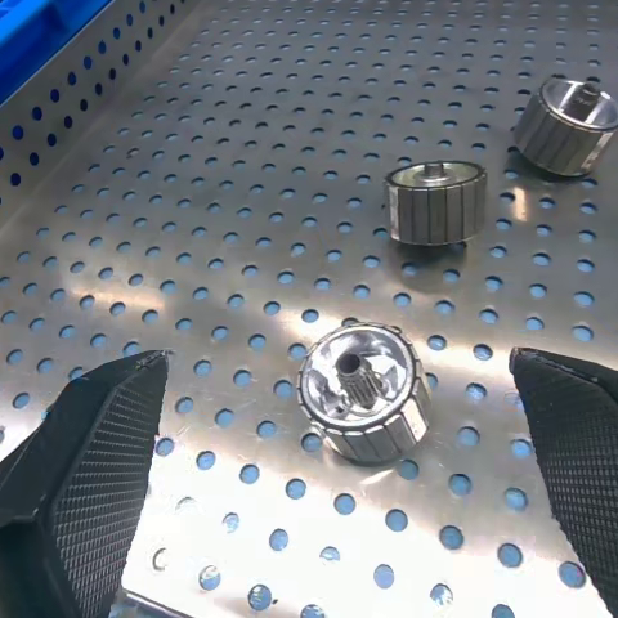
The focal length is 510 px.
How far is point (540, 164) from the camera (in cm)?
22.1
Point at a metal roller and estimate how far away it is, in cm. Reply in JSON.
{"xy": [435, 198], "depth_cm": 18.5}
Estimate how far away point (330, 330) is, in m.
0.196
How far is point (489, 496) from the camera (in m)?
0.152
